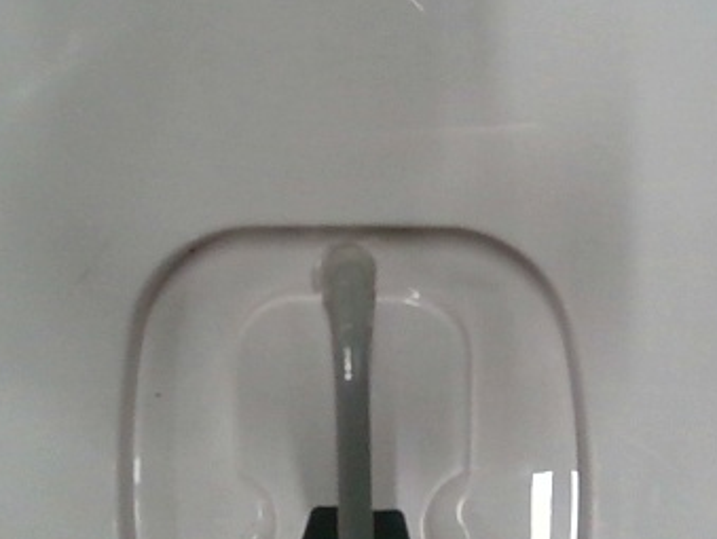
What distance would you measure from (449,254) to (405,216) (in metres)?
0.011

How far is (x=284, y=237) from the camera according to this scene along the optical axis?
6.33 inches

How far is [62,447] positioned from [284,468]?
46mm

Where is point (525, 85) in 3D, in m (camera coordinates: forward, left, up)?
(0.152, -0.031, 0.034)

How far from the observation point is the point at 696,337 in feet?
0.522

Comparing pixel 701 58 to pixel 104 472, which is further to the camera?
pixel 104 472

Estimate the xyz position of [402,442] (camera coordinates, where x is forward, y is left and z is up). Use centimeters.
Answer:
(16.3, -0.9, -3.5)

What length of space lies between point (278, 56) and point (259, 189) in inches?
0.99

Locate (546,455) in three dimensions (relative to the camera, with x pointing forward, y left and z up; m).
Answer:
(0.163, -0.038, -0.038)

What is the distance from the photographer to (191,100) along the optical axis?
0.157 metres

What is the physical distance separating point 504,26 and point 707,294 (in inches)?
2.59

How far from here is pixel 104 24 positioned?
0.157 meters

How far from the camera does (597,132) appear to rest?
15.3cm

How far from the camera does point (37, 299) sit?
166 mm

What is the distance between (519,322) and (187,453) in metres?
0.072

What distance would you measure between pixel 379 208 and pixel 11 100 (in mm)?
73

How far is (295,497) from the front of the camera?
16.6 centimetres

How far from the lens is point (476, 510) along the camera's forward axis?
164mm

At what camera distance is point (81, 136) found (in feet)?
0.524
